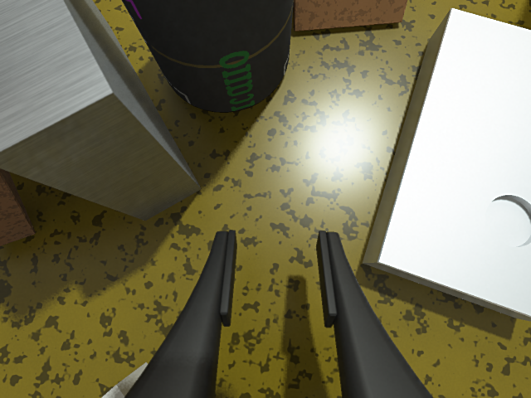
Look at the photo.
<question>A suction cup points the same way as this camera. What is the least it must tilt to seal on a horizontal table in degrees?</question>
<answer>12°.</answer>
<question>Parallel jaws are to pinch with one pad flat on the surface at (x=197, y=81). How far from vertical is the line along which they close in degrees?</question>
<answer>90°.</answer>
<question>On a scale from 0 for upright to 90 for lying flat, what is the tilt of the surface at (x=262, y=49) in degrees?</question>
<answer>0°.</answer>
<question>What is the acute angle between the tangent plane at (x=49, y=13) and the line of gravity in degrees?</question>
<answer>90°.</answer>
